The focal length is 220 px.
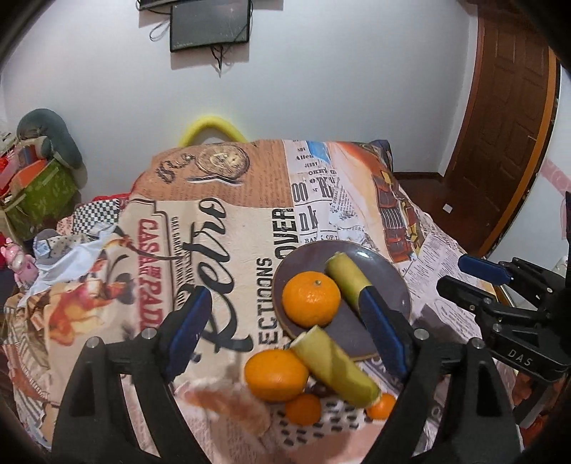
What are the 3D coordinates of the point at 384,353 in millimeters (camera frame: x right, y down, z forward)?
(41, 51, 74)

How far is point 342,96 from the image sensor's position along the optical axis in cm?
114.4

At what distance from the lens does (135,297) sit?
23.1cm

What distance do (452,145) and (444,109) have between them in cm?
39.4

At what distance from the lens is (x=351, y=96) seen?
45.60 inches

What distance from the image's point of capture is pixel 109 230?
0.512 metres

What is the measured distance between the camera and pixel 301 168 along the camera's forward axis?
498mm

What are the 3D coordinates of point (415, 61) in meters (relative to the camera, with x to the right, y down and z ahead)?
(0.923, -1.201, 1.010)

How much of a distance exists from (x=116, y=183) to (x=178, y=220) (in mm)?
1194

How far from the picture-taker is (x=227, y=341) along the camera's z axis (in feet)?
0.741

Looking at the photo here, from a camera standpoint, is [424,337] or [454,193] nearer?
[424,337]

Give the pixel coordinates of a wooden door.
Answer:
(507, 118)

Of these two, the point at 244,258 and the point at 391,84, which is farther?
the point at 391,84

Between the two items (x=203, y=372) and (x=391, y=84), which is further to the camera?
(x=391, y=84)

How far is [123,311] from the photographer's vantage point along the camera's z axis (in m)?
0.211

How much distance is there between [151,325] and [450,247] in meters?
0.530

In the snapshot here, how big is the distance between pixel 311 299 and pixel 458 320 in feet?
0.832

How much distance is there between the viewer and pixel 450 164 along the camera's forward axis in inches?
65.04

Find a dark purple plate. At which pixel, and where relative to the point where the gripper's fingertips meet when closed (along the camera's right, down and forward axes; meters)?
(393, 275), offset (0.162, 0.034, 0.170)
